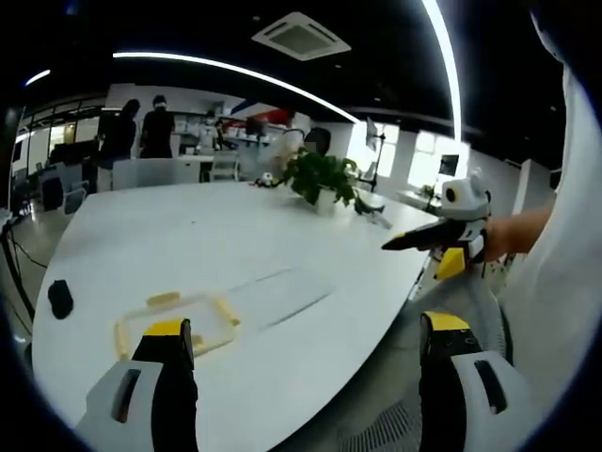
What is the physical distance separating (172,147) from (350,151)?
15.440 ft

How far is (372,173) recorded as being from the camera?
2315 mm

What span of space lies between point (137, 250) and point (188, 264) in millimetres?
159

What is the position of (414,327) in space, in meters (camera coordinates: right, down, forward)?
(0.204, 0.189, 0.301)

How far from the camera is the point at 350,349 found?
0.27 metres

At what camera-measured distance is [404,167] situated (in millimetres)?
4818

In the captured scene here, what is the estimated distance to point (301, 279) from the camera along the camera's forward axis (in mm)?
431

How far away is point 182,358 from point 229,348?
0.21 meters

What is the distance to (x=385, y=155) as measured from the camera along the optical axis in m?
5.12

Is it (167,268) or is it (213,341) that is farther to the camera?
(167,268)

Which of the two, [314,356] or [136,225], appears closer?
[314,356]

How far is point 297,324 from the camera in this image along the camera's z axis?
305 mm

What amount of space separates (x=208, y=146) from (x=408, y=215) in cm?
387.4

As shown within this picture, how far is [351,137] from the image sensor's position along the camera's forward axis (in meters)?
5.50

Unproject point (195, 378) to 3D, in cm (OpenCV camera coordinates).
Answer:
(-13.9, 19.0, 16.7)

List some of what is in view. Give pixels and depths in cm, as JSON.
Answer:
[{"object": "green potted plant", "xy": [324, 179], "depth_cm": 86.9}, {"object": "broad white bench", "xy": [235, 245], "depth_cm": 50.9}]

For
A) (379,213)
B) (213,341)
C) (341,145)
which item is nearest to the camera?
(213,341)

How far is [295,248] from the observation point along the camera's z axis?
1.843 feet
